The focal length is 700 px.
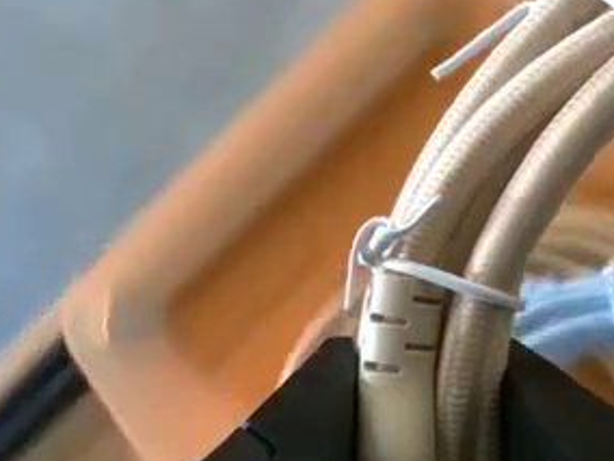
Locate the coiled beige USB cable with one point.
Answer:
[528, 193]

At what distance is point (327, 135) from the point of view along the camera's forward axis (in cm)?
27.2

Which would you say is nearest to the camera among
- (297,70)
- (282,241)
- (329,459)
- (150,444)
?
(329,459)

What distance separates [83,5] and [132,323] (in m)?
1.454

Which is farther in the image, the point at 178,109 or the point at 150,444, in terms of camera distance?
the point at 178,109

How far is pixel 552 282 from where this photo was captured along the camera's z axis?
0.213 metres

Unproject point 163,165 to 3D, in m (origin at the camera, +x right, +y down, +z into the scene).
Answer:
(-0.279, -0.126, 1.405)

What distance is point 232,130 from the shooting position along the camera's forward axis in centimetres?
25.7

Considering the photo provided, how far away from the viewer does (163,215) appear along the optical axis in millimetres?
260

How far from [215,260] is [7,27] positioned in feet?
5.065

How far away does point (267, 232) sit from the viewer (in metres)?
0.285

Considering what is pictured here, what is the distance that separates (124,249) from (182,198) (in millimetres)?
28

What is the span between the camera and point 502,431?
0.285ft

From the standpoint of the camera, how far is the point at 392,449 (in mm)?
81

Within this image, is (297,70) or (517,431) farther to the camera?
(297,70)

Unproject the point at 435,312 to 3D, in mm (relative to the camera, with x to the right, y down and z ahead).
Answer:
(16, 10, 84)

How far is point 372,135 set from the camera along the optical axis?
0.915 feet

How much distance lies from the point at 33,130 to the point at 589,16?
1.584 m
